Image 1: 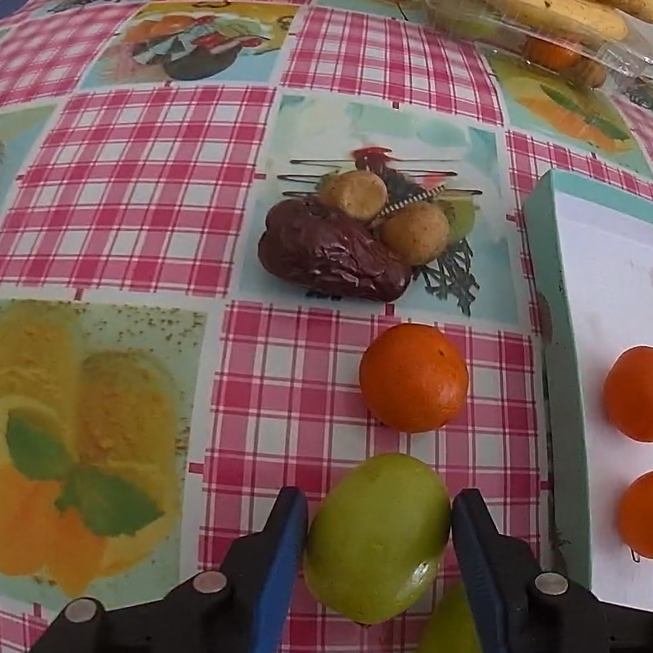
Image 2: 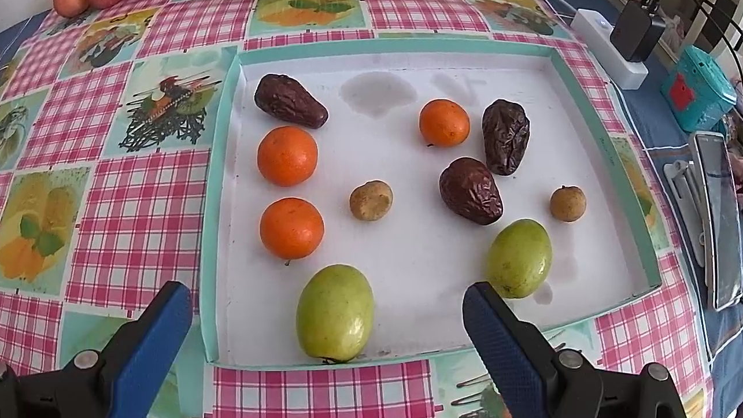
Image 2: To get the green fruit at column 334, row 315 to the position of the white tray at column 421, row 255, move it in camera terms 5 centimeters right, 2 centimeters up and 5 centimeters forward.
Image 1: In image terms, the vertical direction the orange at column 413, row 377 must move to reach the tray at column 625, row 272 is up.
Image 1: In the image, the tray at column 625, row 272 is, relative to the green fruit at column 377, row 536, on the right.
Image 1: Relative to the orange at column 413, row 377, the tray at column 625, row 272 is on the right in the image.
